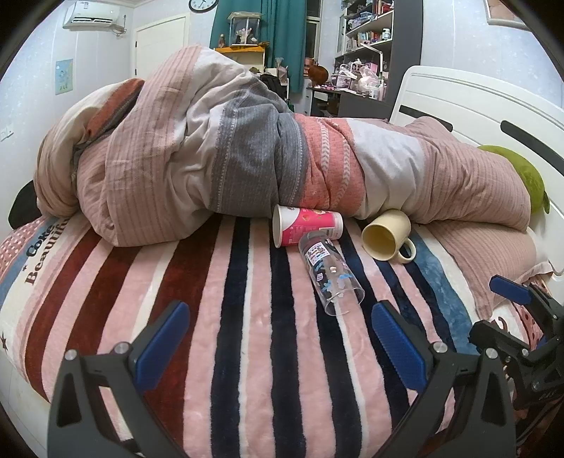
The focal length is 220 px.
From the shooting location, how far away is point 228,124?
28.5 cm

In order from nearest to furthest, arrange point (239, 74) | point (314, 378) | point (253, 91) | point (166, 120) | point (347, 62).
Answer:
point (314, 378) → point (166, 120) → point (239, 74) → point (253, 91) → point (347, 62)

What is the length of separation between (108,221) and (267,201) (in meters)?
0.287

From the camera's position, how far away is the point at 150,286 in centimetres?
29.6

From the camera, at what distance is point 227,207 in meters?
0.370

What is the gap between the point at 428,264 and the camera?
379 mm

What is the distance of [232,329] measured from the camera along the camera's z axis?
0.867 feet

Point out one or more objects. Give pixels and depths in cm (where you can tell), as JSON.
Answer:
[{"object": "handle", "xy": [413, 251], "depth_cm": 40.0}, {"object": "white headboard", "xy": [476, 102]}, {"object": "striped blanket", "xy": [246, 317], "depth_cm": 28.2}, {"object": "green plush", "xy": [525, 176]}]

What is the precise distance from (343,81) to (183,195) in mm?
1532

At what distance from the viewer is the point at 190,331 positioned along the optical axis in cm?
25.1

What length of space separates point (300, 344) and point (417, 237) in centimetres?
38.5

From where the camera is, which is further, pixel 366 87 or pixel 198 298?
pixel 366 87

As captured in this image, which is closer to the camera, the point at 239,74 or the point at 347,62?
the point at 239,74

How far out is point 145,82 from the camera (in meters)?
0.260

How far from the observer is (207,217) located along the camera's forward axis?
16.87 inches

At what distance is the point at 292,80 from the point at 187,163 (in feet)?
8.801

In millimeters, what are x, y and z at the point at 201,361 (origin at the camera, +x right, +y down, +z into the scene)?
(-97, 153, 222)

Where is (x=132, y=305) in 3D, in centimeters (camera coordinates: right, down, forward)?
(-22.8, 10.4, 26.2)
